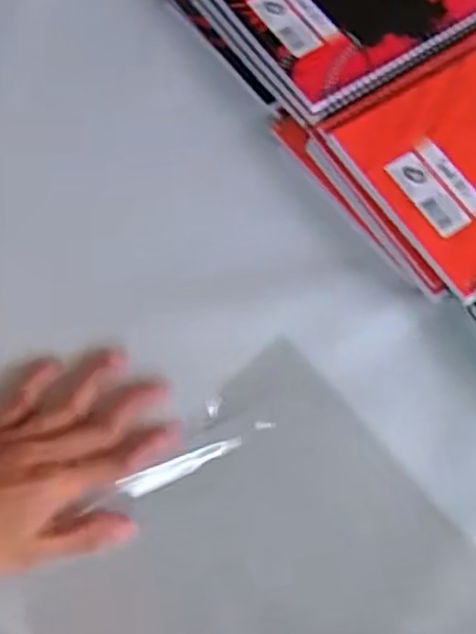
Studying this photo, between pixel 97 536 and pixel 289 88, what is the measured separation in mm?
320

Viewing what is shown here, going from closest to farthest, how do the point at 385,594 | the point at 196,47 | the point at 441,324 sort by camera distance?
the point at 385,594, the point at 441,324, the point at 196,47

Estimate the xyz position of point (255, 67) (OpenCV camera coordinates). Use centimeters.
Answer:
(1.3, -18.8, 56.9)

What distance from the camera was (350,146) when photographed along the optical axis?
0.52 m

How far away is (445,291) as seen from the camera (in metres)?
0.50

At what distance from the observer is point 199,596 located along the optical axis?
460 millimetres

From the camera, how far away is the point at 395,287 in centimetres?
51.7

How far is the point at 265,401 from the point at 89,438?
10.8 cm

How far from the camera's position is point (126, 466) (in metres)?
0.48

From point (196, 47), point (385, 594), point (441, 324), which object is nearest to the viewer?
point (385, 594)

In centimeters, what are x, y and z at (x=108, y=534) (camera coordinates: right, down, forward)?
(-7.1, 12.0, 45.6)

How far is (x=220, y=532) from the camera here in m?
0.47

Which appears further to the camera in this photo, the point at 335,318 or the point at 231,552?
the point at 335,318

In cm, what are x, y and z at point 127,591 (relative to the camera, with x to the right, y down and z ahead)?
(-6.0, 15.2, 46.1)

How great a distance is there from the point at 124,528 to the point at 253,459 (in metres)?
0.08

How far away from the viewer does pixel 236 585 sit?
0.46 meters

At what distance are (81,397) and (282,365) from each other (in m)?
0.12

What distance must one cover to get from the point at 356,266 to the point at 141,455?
18.5cm

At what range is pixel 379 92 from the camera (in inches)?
21.24

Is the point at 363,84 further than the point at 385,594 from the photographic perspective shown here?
Yes

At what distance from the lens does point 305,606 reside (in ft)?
1.49

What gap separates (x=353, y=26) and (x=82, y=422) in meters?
0.34

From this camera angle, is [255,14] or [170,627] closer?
[170,627]
